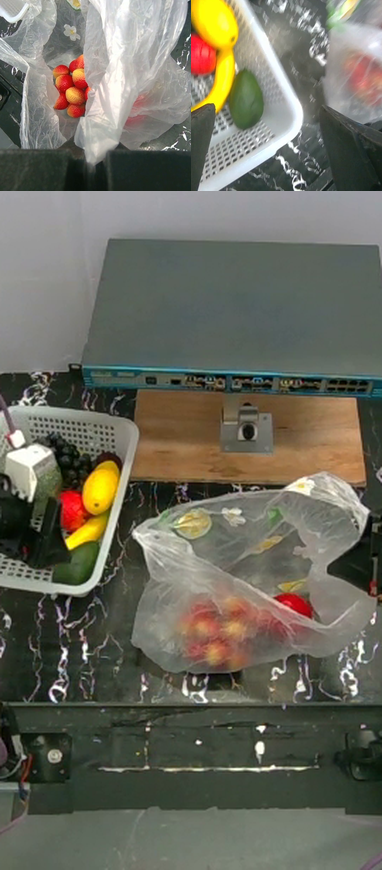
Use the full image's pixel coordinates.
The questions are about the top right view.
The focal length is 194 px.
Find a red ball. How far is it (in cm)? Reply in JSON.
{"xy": [195, 53], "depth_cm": 28.6}
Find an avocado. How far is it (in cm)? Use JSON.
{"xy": [246, 97], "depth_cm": 30.2}
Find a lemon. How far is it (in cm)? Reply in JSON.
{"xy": [213, 17], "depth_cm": 26.9}
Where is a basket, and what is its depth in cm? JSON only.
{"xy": [280, 88], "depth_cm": 27.5}
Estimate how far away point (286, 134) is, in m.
0.269
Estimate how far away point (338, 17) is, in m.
0.252
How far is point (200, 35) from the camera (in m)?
0.287
